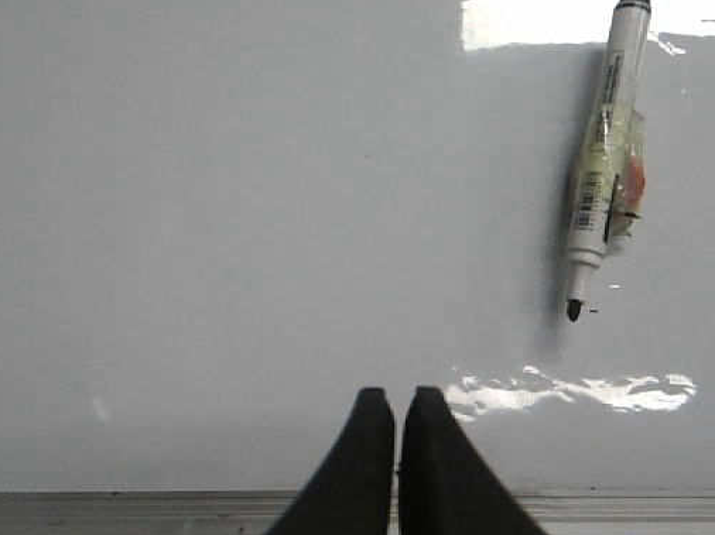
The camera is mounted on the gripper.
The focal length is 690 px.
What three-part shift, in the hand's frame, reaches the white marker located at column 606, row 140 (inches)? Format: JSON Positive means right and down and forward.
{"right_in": 3.2, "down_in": -0.5, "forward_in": 6.5}
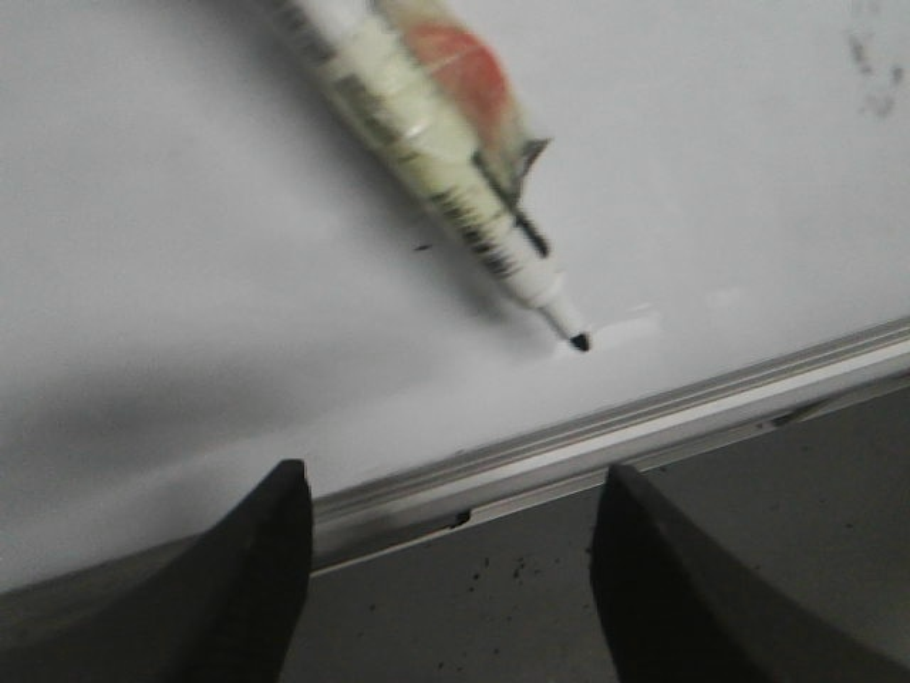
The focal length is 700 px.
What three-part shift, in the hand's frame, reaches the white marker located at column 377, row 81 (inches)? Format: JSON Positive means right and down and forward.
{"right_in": -0.5, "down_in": -2.6, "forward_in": 0.8}
